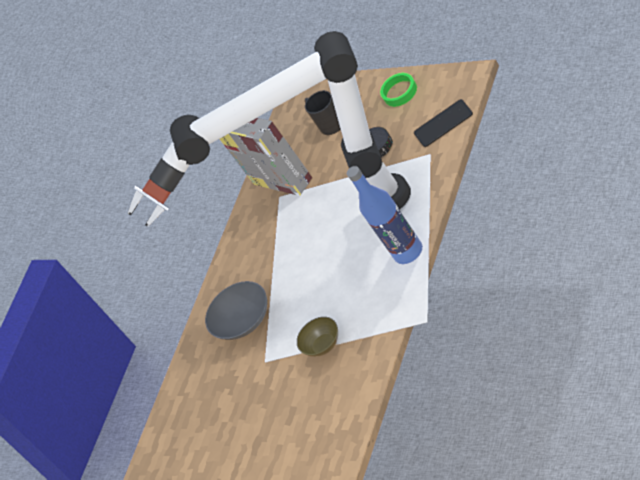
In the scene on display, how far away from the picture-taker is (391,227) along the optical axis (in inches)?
167.28

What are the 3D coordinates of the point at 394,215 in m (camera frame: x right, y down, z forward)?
(0.169, -0.055, 4.240)

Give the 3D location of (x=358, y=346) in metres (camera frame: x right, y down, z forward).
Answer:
(0.087, 0.242, 4.255)

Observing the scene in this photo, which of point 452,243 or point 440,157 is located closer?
point 440,157

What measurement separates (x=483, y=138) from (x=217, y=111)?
1657 millimetres

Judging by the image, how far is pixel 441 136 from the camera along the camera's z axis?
14.914ft

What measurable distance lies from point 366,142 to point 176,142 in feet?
1.434

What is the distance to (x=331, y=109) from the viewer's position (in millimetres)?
4685

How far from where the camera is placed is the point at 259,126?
452.2 cm

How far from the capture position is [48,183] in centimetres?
660.1

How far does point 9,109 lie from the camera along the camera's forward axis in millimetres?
6981

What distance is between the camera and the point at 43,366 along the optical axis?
5.505m

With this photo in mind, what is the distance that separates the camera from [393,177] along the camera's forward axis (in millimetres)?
4484

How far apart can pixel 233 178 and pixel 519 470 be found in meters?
1.682

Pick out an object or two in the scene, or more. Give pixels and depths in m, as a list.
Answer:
- box (267,157): 4.553 m
- bowl (236,310): 4.498 m

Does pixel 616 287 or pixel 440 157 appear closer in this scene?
pixel 440 157

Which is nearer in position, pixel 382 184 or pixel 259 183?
pixel 382 184

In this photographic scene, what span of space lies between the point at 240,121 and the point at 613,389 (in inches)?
53.65
